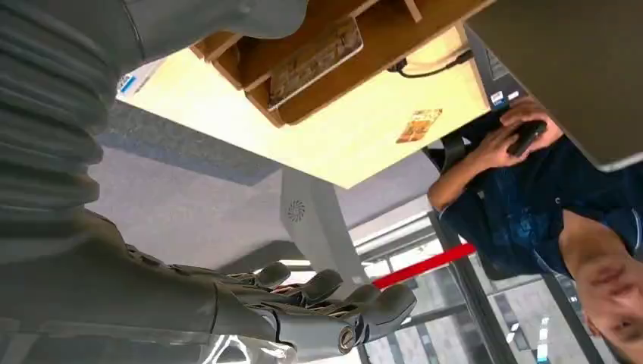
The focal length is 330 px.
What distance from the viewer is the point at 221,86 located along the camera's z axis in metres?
0.347

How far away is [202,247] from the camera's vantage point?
8.948 feet

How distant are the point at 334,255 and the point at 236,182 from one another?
0.950m

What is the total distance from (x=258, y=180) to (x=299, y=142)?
5.156 ft

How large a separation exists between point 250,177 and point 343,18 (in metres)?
1.839

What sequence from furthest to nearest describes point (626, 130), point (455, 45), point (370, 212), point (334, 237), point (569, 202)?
point (370, 212), point (334, 237), point (569, 202), point (455, 45), point (626, 130)

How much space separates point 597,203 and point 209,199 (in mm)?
1892

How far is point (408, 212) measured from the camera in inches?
109.30

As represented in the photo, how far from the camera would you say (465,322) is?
2926 millimetres

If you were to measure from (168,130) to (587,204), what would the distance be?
1490mm

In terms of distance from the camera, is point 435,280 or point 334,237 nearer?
point 334,237

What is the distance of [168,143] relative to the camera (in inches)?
60.44

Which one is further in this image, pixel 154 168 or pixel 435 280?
pixel 435 280

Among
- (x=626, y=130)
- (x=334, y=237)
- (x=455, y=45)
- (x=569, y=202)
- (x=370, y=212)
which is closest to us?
(x=626, y=130)

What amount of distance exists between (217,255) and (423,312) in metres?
1.996

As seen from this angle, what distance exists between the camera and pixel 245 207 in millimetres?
2276

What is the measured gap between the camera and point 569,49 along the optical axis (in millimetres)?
203

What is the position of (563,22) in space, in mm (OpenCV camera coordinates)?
(160, -107, 215)

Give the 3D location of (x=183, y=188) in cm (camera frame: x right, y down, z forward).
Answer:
(-80.4, 2.3, 189.1)

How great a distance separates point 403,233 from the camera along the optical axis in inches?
119.08

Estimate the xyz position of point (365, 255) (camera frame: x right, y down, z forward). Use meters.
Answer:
(0.411, 0.675, 3.096)

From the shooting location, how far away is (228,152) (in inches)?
66.84

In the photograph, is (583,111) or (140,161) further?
(140,161)
